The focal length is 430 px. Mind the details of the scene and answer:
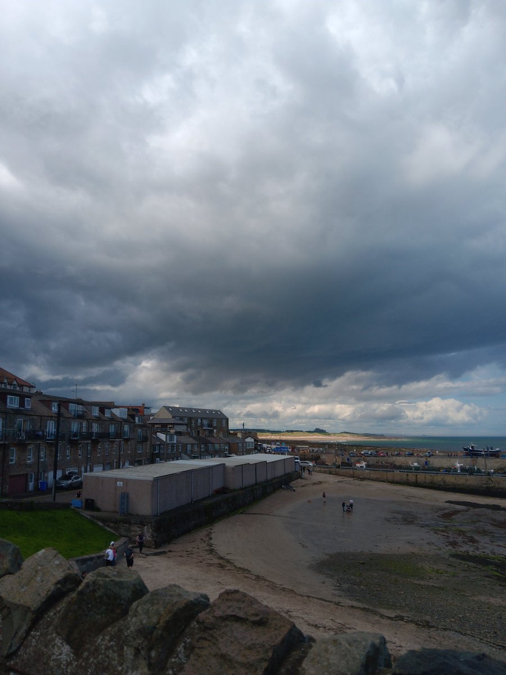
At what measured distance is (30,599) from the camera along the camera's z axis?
17.4 feet

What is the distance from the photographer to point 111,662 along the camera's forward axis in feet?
15.0

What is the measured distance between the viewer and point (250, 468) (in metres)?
55.9

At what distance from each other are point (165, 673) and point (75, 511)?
31.1 metres

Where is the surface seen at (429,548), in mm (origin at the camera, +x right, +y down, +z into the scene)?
(14456, 17315, 35594)

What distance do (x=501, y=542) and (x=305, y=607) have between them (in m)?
27.4

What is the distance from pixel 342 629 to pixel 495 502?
56368 mm

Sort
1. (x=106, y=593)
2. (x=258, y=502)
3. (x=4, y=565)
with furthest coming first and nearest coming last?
(x=258, y=502), (x=4, y=565), (x=106, y=593)

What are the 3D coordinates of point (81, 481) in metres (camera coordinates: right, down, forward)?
(-19.78, 16.54, 49.97)

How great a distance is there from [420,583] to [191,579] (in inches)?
553

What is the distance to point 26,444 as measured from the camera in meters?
43.2

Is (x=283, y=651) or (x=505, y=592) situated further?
(x=505, y=592)

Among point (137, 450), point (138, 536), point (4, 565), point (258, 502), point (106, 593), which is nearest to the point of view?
point (106, 593)

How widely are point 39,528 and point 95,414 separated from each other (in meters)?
34.3

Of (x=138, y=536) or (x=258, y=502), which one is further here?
(x=258, y=502)

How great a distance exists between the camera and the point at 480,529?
44219 mm

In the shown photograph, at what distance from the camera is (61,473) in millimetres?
49438

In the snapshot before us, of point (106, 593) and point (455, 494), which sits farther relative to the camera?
point (455, 494)

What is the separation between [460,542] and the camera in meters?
38.0

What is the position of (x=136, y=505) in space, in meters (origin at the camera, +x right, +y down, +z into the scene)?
(-8.86, 12.81, 33.12)

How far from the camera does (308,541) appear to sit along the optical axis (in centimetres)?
3650

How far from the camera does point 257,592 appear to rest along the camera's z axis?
72.9 ft

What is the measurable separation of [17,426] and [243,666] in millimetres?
44591
